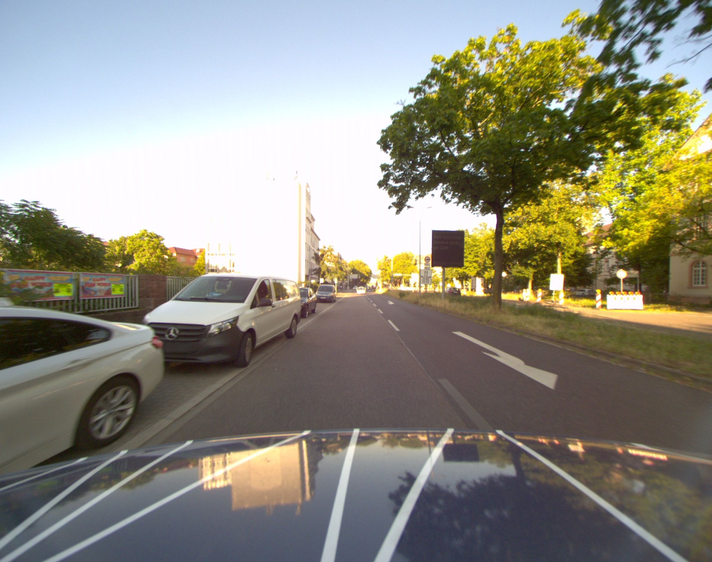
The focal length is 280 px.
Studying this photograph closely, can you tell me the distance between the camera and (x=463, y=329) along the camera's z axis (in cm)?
1012

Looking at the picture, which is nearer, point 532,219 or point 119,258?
point 532,219

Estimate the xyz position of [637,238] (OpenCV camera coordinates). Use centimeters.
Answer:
(2067, -311, 2044)

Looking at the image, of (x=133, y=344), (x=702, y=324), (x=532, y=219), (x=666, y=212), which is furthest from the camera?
(x=532, y=219)

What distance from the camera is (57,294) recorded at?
270 inches

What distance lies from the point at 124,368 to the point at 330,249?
60460 mm

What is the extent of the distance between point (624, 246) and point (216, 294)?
27.9m

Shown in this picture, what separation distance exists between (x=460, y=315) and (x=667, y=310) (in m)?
17.0

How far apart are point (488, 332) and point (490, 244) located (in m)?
32.6

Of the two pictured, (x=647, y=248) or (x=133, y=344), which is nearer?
(x=133, y=344)

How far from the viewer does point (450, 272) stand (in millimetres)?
71398

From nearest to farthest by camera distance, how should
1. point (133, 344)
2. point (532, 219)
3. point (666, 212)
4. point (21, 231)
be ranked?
point (133, 344) < point (21, 231) < point (666, 212) < point (532, 219)

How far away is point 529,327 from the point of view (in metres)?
9.06

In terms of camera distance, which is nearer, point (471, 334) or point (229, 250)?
point (471, 334)

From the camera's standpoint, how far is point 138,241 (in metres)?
58.0

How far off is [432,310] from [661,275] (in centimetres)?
2770

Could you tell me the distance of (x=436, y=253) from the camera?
20216mm

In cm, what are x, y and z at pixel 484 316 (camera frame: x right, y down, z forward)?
(541, 152, 1166)

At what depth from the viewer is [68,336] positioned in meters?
2.63

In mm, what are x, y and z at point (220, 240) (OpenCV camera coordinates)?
(-30331, -8895, 62746)

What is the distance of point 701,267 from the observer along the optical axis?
2290cm

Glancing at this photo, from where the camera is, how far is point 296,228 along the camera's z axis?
54.1 metres

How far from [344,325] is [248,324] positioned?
271 inches
